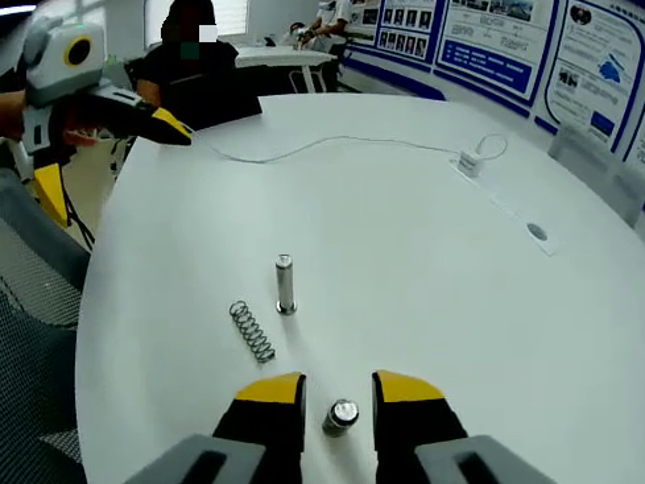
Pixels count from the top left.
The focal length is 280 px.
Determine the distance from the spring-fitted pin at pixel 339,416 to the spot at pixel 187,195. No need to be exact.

320 mm.

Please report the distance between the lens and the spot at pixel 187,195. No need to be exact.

333 mm.

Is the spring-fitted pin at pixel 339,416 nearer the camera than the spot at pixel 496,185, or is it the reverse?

The spring-fitted pin at pixel 339,416.

